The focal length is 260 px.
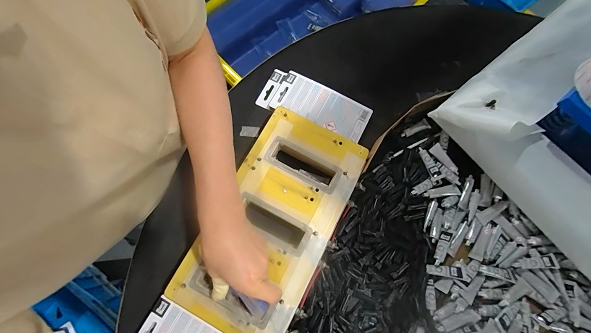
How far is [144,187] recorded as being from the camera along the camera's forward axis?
0.346 meters

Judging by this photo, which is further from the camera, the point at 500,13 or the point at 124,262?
the point at 124,262

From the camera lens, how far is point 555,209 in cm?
36.7

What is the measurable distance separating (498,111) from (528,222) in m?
0.179

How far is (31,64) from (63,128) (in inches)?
1.73

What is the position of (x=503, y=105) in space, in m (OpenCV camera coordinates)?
(0.292, -0.085, 0.369)

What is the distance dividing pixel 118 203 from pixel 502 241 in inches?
20.66

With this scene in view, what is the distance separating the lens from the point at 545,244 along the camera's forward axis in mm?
393

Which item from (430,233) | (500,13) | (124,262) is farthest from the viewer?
(124,262)

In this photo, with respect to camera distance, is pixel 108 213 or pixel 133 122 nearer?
pixel 133 122

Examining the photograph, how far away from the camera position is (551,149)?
1.158 feet

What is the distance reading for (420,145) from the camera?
1.431ft

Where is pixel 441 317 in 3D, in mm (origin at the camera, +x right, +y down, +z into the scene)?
(201, 208, 363)

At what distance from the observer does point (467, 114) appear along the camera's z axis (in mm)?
379

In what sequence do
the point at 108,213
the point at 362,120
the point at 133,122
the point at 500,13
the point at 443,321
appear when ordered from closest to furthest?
the point at 133,122 < the point at 108,213 < the point at 443,321 < the point at 362,120 < the point at 500,13

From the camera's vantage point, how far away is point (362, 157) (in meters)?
0.404

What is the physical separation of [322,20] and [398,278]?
0.657m

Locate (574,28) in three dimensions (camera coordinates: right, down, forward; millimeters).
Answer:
(440, -218, 417)

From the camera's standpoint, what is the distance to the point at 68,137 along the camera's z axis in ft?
0.614

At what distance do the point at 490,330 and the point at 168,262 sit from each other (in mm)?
453

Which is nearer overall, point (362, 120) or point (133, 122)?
point (133, 122)

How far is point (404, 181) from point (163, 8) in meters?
0.380

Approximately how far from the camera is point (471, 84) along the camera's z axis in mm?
410
